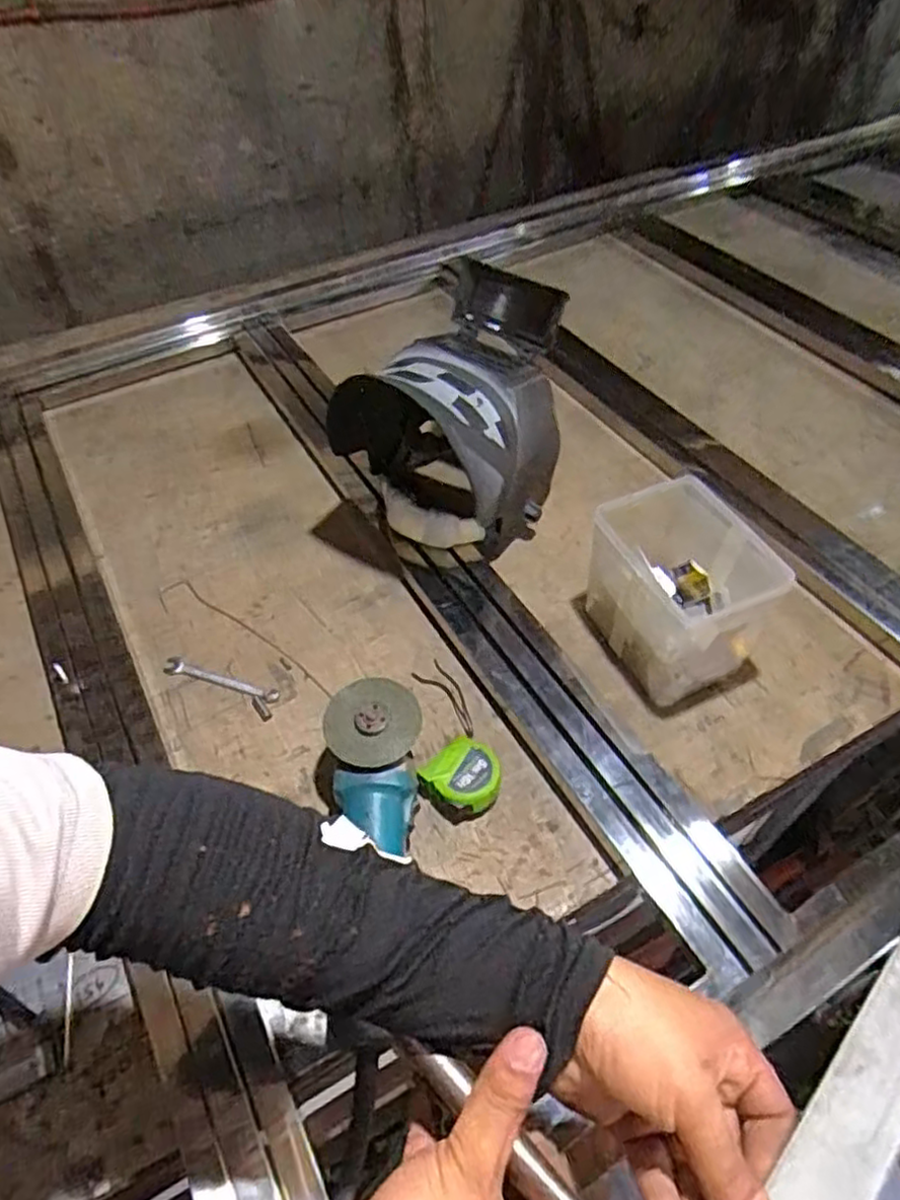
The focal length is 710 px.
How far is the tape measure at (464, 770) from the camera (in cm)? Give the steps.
Edges: (430, 795), (489, 747)
Real span across the line of sight ≈ 7.3 cm
Apparent span = √((489 − 430)² + (795 − 747)²) = 76 px
Depth = focal length × real span ÷ apparent span = 710 × 7.3 ÷ 76 = 68.2 cm
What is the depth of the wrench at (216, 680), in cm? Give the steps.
Edges: (165, 664), (279, 696)
Real span across the line of sight ≈ 12.9 cm
Apparent span = √((279 − 165)² + (696 − 664)²) = 118 px
Depth = focal length × real span ÷ apparent span = 710 × 12.9 ÷ 118 = 77.6 cm
